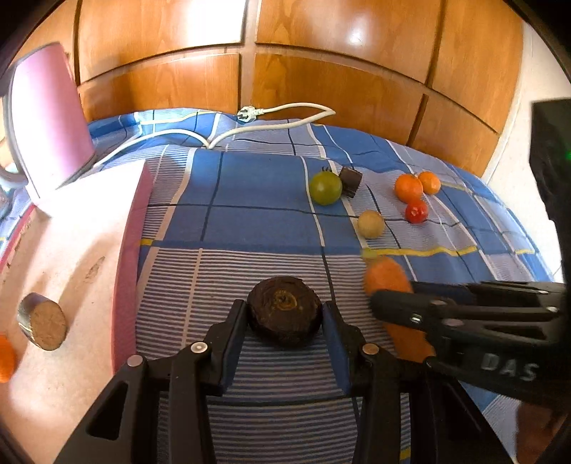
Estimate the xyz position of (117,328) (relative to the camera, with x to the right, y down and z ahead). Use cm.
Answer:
(-7.8, 3.7, 7.6)

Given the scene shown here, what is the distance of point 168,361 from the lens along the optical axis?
0.069 meters

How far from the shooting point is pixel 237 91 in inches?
12.60

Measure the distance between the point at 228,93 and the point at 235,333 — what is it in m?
0.406

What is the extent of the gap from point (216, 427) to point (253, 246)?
0.124 m

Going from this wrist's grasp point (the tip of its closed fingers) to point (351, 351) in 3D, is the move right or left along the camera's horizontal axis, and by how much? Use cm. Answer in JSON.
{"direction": "right", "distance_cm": 2.7}

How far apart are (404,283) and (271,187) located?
6.02 inches

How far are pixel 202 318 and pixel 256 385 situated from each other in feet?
0.163

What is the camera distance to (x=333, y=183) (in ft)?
0.649

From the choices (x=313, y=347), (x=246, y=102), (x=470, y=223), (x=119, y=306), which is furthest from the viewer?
(x=246, y=102)

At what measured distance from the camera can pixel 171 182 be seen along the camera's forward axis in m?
0.207

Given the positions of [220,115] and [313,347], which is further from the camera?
[220,115]

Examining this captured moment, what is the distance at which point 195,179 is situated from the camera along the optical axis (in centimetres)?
21.2

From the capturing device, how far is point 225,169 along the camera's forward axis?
22.1cm

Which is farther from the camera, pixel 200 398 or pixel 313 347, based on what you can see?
pixel 313 347

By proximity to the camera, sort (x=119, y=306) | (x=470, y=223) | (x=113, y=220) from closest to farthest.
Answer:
(x=119, y=306)
(x=113, y=220)
(x=470, y=223)

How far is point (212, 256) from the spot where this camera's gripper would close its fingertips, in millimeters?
62

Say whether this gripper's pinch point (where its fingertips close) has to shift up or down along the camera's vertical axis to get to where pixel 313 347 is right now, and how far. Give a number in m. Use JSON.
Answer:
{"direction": "down", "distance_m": 0.021}

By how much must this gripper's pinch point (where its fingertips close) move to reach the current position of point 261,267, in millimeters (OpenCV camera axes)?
(-15, -22, 21)

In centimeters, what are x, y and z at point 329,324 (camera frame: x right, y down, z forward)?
(2.2, 3.7, 10.0)

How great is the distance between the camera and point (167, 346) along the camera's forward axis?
0.335ft

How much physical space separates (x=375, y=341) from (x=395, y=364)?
0.201ft

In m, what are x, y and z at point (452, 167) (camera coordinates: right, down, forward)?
(0.425, -0.205, 0.401)

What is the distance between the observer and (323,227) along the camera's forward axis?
190 millimetres

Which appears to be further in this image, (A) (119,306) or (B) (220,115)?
(B) (220,115)

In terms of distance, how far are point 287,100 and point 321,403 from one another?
0.438 m

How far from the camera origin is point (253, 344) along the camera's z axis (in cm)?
11.3
